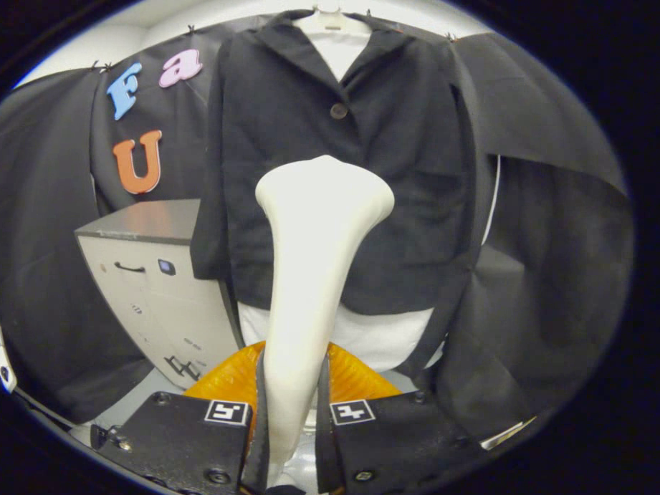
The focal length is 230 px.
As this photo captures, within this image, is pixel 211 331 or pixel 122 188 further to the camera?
pixel 122 188

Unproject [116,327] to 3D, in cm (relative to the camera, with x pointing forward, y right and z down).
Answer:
(67.3, -100.1, 45.0)

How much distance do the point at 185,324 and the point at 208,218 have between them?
344mm

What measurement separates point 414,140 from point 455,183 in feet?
0.30

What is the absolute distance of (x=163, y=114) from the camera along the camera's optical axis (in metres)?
0.57

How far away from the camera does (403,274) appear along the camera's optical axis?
0.33 meters

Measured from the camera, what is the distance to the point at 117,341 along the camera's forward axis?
0.67 metres

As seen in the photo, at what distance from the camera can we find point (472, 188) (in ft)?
0.98

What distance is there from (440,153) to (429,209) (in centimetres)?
9.4

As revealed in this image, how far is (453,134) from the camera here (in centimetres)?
25.8

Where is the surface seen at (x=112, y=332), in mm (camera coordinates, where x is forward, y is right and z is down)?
(647, -1024, 485)

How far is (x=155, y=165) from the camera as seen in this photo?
2.205ft

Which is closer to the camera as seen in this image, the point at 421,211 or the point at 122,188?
the point at 421,211

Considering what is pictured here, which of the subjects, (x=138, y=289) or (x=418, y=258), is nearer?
(x=418, y=258)

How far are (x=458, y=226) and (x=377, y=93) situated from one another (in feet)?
0.83

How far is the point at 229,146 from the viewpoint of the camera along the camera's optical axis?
274 millimetres

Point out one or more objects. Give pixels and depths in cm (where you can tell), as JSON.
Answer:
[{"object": "garment steamer", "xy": [312, 276], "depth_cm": 11.8}, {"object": "grey cabinet", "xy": [153, 276], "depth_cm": 39.0}, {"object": "white hanger", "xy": [329, 19]}, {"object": "single dark button", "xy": [337, 110], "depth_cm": 25.3}, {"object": "black jacket", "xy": [394, 132], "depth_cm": 26.2}, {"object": "white garment", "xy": [375, 339]}]

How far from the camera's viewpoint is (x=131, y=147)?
61.2cm
